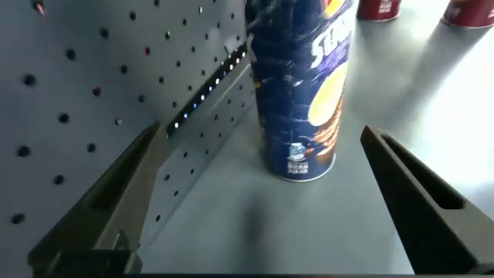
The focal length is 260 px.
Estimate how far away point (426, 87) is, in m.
0.283
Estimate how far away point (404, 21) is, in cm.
41.1
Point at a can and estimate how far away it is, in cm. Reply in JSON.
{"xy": [299, 30], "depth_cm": 12.6}
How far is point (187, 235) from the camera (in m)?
0.197
